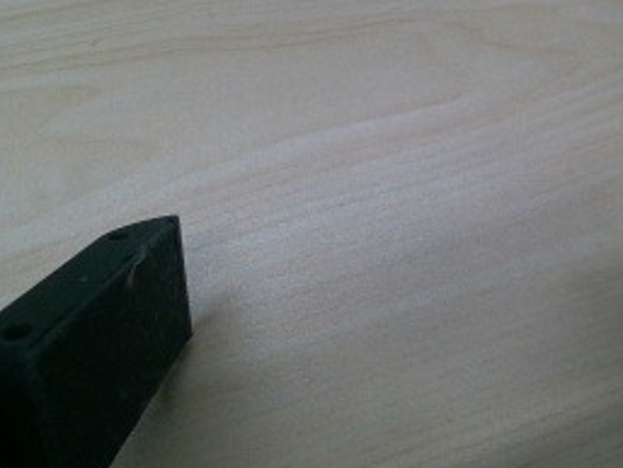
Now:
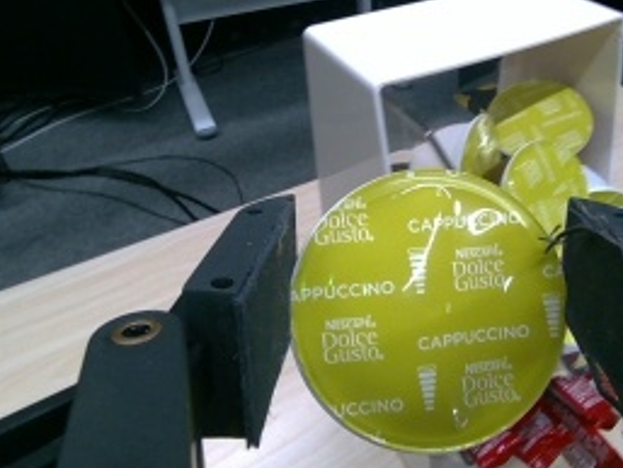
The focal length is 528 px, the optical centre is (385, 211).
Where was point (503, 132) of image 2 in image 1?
out of view
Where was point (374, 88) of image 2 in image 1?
out of view
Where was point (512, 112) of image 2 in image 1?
out of view
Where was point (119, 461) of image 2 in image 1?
on the gripper
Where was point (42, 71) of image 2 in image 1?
out of view
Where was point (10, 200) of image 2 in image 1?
out of view
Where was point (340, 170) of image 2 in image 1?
out of view
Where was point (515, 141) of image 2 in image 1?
out of view
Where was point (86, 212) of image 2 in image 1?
out of view
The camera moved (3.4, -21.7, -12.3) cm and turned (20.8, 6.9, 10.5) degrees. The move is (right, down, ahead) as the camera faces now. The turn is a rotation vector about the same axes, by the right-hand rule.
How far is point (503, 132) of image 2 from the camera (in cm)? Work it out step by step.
Same point in image 1: out of view, so can't triangulate
Estimated depth ≈ 26.9 cm
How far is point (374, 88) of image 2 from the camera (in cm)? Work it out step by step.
Same point in image 1: out of view, so can't triangulate
Estimated depth ≈ 19.5 cm
